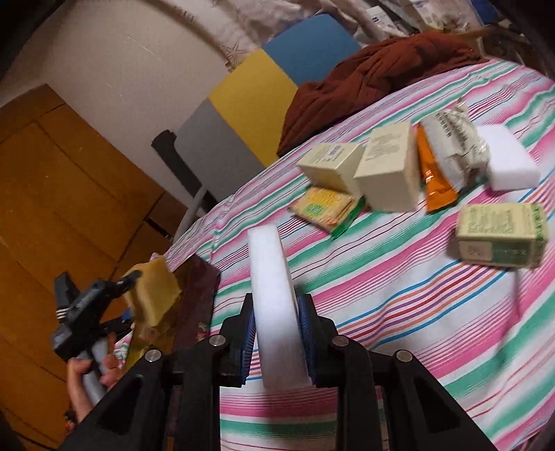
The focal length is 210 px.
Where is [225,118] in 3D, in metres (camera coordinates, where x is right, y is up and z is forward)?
(-0.250, 0.614, 0.903)

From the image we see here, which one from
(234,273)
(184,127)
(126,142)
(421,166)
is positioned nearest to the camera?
(421,166)

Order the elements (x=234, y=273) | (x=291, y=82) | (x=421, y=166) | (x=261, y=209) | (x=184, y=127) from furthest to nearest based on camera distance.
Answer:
(x=184, y=127)
(x=291, y=82)
(x=261, y=209)
(x=234, y=273)
(x=421, y=166)

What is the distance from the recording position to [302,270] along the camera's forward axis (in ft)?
0.747

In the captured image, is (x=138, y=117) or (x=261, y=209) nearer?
(x=261, y=209)

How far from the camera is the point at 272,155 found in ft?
3.188

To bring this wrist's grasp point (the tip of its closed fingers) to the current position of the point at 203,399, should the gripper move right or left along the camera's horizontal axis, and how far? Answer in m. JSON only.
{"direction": "left", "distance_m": 0.022}

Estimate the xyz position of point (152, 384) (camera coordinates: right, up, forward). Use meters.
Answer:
(-0.040, -0.045, 0.049)

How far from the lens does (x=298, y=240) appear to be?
265 mm

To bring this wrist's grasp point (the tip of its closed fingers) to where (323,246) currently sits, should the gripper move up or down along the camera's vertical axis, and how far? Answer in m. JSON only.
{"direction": "up", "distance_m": 0.034}

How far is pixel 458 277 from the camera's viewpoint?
0.110 m

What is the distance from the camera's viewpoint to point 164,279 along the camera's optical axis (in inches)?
10.69

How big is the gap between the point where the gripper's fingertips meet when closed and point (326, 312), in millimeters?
69

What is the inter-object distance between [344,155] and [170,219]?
59.95 inches

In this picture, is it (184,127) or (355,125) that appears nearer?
(355,125)

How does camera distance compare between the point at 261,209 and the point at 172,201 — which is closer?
the point at 261,209

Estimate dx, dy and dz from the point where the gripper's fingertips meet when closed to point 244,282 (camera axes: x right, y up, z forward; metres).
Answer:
(-0.044, -0.016, 0.154)

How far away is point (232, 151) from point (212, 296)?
2.948 ft

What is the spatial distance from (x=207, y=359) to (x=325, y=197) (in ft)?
0.744

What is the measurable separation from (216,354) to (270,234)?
9.1 cm

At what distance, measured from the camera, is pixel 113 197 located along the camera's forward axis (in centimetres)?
110.9

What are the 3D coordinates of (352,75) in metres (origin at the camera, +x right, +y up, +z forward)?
(0.163, 0.359, 0.329)

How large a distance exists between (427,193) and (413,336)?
0.414ft

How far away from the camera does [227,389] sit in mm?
185

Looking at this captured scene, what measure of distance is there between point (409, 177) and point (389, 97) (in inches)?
12.93

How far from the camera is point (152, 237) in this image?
127.7 centimetres

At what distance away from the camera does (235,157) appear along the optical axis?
3.339ft
